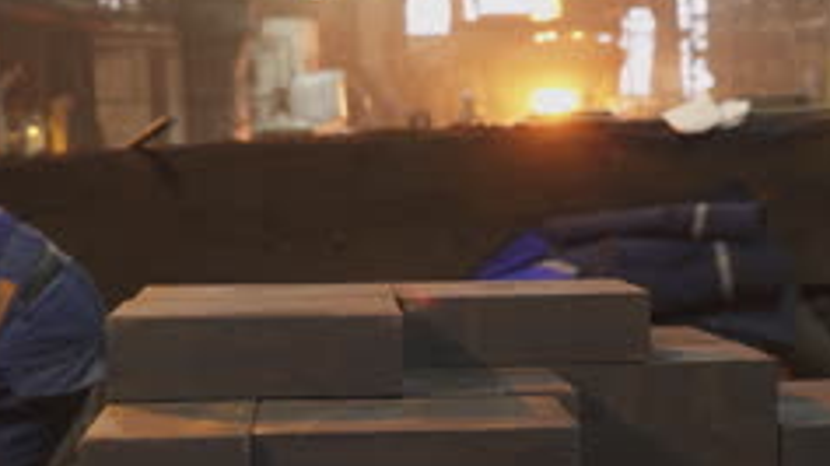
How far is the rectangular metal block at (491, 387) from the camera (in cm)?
257.6
